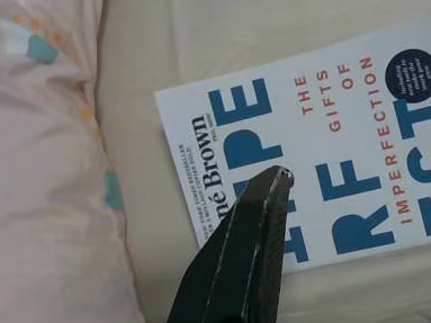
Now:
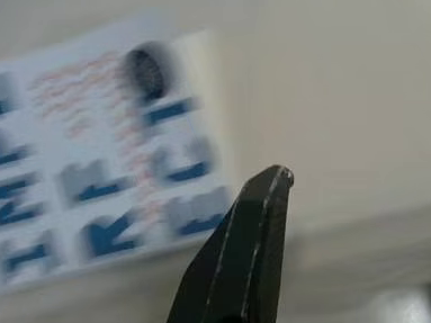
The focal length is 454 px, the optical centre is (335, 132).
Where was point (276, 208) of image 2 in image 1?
on the gripper
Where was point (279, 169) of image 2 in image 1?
on the gripper
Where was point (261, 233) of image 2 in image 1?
on the gripper
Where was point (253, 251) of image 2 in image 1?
on the gripper
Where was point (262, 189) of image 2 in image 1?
on the gripper
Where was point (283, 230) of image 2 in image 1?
on the gripper
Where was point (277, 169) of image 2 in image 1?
on the gripper
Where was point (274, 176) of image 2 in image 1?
on the gripper
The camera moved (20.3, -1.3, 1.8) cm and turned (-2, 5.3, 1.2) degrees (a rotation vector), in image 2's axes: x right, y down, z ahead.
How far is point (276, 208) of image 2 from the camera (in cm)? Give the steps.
Same point in image 1: it moves with the camera, so can't triangulate
Depth by eye ~ 8.9 cm
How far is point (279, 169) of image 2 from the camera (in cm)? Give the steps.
Same point in image 1: it moves with the camera, so can't triangulate
Depth by eye ~ 10.4 cm
